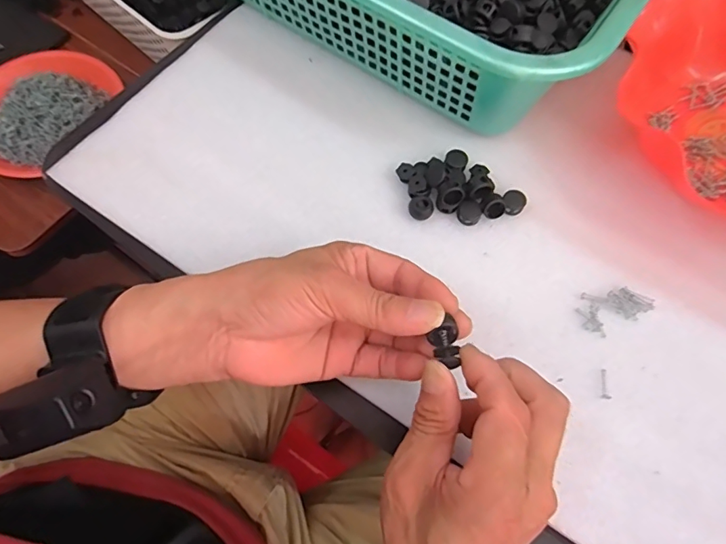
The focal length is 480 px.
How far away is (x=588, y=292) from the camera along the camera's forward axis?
33.2 cm

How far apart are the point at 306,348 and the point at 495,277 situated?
0.476 feet

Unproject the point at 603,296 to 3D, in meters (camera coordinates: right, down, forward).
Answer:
(0.166, 0.017, 0.330)

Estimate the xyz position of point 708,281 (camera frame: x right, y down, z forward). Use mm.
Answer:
(240, 7, 332)

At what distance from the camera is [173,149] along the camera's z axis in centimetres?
36.7

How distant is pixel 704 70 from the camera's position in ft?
1.297

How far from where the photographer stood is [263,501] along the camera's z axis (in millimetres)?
392

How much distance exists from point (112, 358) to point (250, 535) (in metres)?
0.207

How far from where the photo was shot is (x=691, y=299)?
32.8 cm

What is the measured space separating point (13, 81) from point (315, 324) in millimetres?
626

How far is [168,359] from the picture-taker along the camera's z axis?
0.852ft

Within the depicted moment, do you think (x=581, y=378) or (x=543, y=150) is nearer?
(x=581, y=378)

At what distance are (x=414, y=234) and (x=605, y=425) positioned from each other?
0.569 ft

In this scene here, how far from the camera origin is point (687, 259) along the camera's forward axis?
0.337 metres

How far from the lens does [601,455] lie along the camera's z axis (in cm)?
29.0

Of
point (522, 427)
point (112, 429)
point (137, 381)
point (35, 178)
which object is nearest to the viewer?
point (522, 427)

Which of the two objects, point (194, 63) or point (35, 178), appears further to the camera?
point (35, 178)

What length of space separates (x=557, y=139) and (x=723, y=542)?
28.1 cm

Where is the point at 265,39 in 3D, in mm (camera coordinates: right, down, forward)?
(-84, -199, 413)

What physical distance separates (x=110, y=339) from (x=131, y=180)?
14.9cm

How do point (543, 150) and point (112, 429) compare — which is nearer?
point (543, 150)

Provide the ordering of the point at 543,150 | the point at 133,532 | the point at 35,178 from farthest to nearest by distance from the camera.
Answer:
the point at 35,178 → the point at 543,150 → the point at 133,532

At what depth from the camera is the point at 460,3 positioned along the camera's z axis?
1.077 ft
